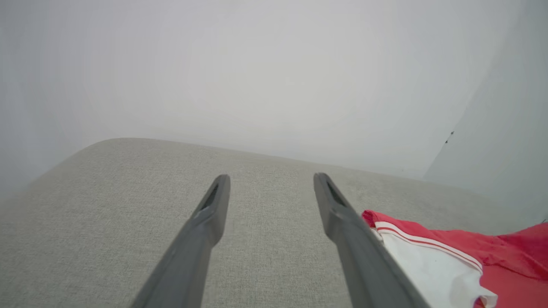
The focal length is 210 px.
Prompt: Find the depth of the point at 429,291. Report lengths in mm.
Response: 231 mm

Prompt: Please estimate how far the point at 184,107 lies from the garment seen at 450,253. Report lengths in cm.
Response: 65 cm

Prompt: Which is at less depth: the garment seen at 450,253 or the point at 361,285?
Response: the point at 361,285

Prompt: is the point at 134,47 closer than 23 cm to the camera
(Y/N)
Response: N

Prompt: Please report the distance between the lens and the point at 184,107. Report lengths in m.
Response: 0.61 m

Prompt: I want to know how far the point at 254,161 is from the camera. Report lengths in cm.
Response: 46 cm

